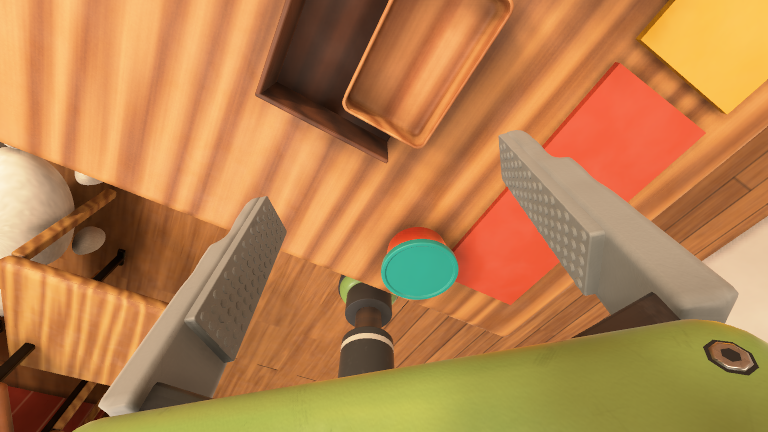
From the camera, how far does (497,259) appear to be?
0.471 m

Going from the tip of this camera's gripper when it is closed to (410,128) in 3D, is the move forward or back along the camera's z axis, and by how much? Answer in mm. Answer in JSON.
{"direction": "forward", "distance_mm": 214}

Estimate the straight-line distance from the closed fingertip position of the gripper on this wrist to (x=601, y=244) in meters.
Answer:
0.089

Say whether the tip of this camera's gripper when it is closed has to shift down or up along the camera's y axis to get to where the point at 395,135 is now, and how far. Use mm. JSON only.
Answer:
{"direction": "up", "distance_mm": 70}

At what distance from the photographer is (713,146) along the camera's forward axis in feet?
1.272

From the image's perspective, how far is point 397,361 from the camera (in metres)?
1.986

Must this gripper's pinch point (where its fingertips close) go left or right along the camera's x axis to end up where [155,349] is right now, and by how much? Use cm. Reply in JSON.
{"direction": "left", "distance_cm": 5.8}

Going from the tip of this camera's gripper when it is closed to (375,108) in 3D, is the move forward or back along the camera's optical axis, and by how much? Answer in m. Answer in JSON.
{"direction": "forward", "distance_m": 0.201}

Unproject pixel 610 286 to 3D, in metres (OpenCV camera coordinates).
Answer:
(0.055, 0.017, 0.078)

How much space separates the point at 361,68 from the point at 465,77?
10.4 cm

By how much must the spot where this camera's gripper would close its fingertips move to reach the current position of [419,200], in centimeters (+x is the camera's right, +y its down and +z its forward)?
(4.8, -0.8, 27.9)

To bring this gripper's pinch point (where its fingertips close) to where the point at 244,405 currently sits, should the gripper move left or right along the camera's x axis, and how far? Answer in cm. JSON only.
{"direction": "left", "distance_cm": 2.1}

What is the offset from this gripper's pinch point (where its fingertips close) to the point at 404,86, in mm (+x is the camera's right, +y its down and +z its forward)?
(22, -123, 189)

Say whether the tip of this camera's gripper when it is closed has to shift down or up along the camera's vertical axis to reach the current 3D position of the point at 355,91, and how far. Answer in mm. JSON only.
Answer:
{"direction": "up", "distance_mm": 119}

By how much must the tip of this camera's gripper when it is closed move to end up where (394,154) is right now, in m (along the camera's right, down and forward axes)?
(0.013, -0.062, 0.243)

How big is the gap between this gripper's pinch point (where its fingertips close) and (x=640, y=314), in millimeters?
104

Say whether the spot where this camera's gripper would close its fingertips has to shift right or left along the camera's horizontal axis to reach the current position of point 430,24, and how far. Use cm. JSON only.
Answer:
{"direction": "right", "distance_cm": 4.5}

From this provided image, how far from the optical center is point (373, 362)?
1.954 feet

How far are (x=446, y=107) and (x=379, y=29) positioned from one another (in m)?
0.093

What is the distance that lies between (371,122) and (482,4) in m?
0.148
